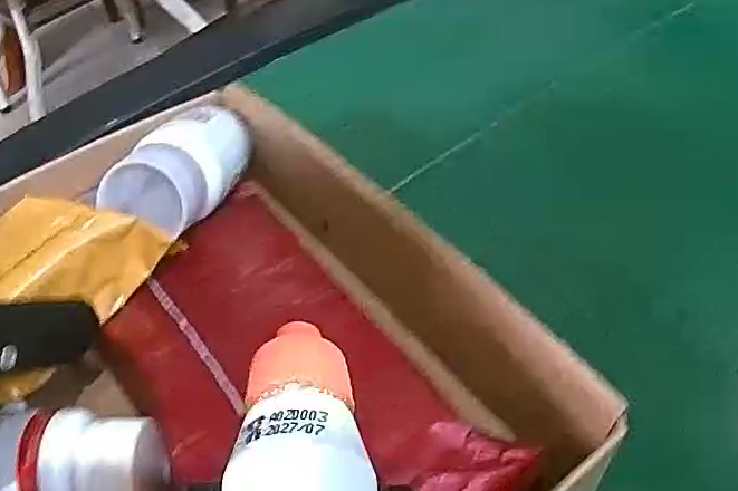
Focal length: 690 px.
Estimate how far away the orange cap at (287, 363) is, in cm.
13.1
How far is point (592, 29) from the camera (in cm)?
34.5
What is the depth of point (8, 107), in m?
2.13
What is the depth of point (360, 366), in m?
0.17
